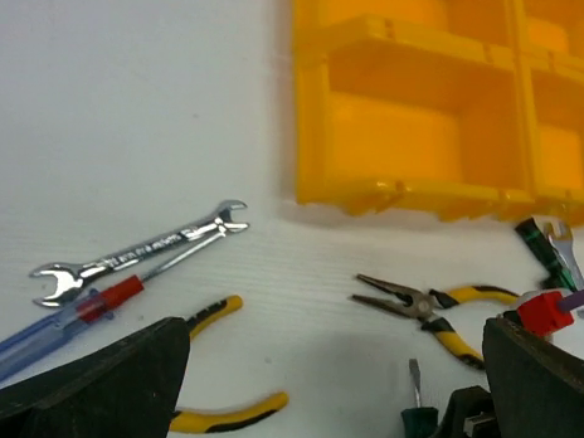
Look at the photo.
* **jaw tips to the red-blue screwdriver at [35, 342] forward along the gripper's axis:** 70 millimetres
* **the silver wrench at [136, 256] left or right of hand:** left
